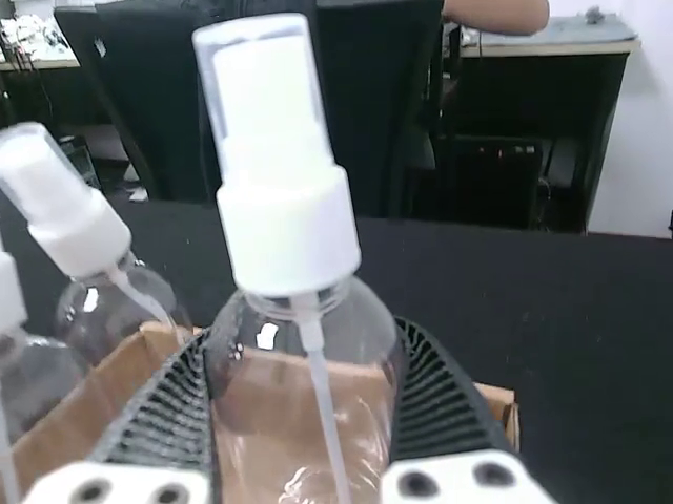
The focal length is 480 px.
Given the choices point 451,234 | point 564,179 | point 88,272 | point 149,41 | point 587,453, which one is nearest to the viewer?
point 88,272

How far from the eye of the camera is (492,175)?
1.534 meters

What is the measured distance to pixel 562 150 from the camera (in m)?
1.494

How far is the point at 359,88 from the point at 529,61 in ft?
3.279

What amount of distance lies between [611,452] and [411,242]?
0.532 ft

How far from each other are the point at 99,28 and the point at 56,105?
154.2 centimetres

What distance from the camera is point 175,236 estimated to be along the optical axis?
33.9 cm

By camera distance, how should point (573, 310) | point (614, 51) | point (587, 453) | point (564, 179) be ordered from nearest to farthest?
point (587, 453)
point (573, 310)
point (614, 51)
point (564, 179)

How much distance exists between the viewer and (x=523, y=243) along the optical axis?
302mm

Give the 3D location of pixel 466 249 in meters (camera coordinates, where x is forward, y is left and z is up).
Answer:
(0.303, -0.086, -0.002)

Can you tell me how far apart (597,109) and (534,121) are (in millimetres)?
169

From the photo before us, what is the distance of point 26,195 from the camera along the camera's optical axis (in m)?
0.131

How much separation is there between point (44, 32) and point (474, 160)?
5.045 feet

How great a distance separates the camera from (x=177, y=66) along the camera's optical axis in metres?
0.556

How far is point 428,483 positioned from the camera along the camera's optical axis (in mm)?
77

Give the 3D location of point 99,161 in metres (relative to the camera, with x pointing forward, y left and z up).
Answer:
(1.982, 0.956, 0.350)

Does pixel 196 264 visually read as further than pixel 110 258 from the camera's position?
Yes

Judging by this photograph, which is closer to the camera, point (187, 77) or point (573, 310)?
point (573, 310)

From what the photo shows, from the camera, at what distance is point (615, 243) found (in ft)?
0.964

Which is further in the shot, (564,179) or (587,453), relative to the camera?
(564,179)

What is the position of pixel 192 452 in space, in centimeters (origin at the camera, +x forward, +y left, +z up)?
(8.4, 2.4, -3.6)

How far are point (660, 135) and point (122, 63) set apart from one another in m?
1.412

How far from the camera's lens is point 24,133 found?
13.2 cm
